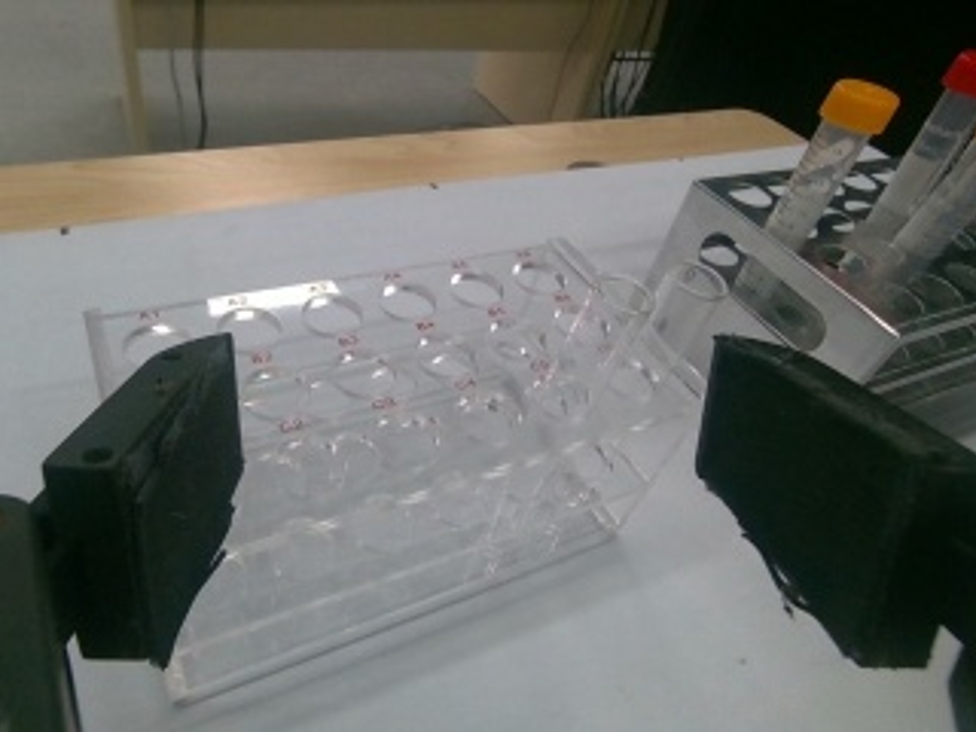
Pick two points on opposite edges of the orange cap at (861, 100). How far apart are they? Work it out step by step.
Physical span ~ 1.7 cm
Opposite edges: (852, 129), (867, 83)
Span in the image = sqrt((867 - 852)**2 + (129 - 83)**2) = 48 px
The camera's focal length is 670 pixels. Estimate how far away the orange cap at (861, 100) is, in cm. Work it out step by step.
Distance = focal length * physical span / span in the image = 670 * 1.7 / 48 = 23.7 cm
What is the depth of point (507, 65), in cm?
207.6
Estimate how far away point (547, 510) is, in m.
0.205
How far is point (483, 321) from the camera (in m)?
0.197
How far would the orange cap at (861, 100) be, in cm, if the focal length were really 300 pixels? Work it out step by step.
Distance = focal length * physical span / span in the image = 300 * 1.7 / 48 = 10.6 cm
